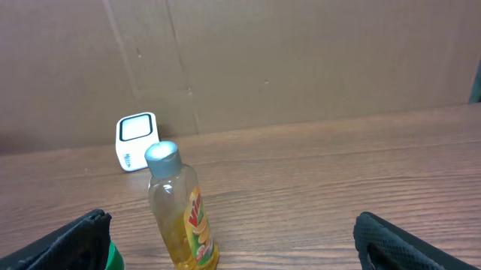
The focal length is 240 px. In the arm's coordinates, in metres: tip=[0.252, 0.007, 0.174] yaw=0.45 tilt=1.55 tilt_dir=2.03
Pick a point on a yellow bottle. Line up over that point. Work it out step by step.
Yellow bottle: at (174, 190)
Spot straight below the gripper: below the picture
Offset right in the picture ~ -0.071 m
Offset up in the picture ~ 0.111 m
Picture right, in the arm's axes = (cos(yaw), sin(yaw)) = (cos(0.45), sin(0.45)) = (0.900, 0.435)
Picture up, in the arm's axes = (-sin(yaw), cos(yaw)) = (-0.435, 0.900)
Move = offset right * picture right + offset up * picture up = -0.071 * (0.900, 0.435) + 0.111 * (-0.435, 0.900) = (-0.112, 0.069) m
Goal = tip + move = (0.252, 0.007) + (-0.112, 0.069) = (0.140, 0.076) m
Distance to move = sqrt((-0.112)**2 + 0.069**2) = 0.132 m
Lined up before moving (within 0.02 m)? 0.132 >= 0.02, so no
